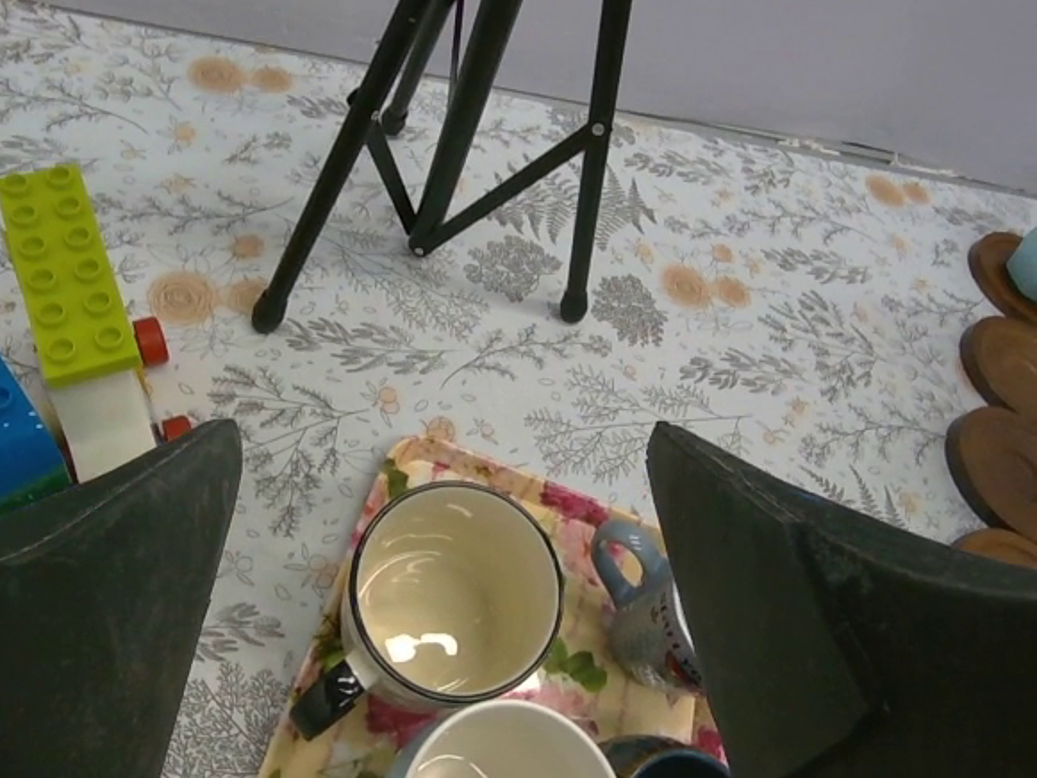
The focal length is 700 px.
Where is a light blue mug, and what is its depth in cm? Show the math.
Position in the image: (650, 639)
Opposite edges: (617, 520), (662, 687)
Size in the image = √((662 - 617)² + (687 - 520)²) = 173 px
Physical size ≈ 8.3 cm
Distance = focal length · physical size / size in the image = 700 · 8.3 / 173 = 33.6 cm
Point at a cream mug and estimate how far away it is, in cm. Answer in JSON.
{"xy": [452, 591], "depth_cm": 36.4}
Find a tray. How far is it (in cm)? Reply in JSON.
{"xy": [582, 684], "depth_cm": 36.0}
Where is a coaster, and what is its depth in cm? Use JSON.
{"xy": [991, 443], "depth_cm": 51.6}
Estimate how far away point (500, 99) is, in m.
0.590
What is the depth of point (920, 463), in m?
0.502
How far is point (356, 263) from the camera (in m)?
0.465
